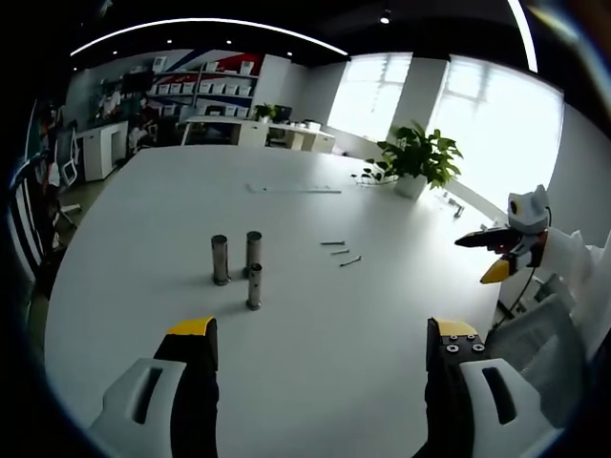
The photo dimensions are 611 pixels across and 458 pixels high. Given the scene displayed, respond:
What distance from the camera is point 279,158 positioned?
0.829 m

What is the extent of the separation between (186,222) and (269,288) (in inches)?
8.19

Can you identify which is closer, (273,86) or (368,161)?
(368,161)

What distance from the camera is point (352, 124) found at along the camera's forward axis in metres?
3.383

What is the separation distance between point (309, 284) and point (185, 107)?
5.030 m

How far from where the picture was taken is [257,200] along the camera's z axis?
451mm

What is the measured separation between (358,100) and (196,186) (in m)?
3.769

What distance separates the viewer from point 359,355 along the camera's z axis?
0.199m

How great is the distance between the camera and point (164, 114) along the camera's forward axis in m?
3.101

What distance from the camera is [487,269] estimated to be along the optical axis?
1.574 ft

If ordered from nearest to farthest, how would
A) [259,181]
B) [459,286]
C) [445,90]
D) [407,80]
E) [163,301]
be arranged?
[163,301] < [459,286] < [259,181] < [445,90] < [407,80]

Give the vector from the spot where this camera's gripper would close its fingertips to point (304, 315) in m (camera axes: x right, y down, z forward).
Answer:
(-0.021, 0.042, 0.117)

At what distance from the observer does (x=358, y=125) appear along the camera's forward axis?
10.729 feet

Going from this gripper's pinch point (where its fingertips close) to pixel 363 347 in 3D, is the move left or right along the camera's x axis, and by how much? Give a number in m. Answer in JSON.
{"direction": "right", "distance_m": 0.050}

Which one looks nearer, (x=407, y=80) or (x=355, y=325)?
(x=355, y=325)

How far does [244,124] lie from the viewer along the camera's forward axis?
7.891 feet

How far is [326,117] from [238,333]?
4.566 m

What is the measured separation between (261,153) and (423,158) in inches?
28.80

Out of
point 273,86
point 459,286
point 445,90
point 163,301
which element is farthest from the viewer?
point 273,86

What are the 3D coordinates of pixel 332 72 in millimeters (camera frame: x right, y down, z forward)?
(320, -3649, 3540)

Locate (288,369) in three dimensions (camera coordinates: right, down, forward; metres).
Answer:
(-0.030, 0.137, 0.168)

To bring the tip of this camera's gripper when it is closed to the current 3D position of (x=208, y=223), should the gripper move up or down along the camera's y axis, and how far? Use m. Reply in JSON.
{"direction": "up", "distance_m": 0.076}

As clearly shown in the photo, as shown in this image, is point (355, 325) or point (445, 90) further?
point (445, 90)

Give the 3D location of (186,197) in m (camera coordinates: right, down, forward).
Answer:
(-0.300, -0.083, 0.384)

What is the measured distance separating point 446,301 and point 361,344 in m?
0.215

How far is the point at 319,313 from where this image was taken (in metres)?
0.240

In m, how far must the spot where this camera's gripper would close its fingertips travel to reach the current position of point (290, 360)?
0.101
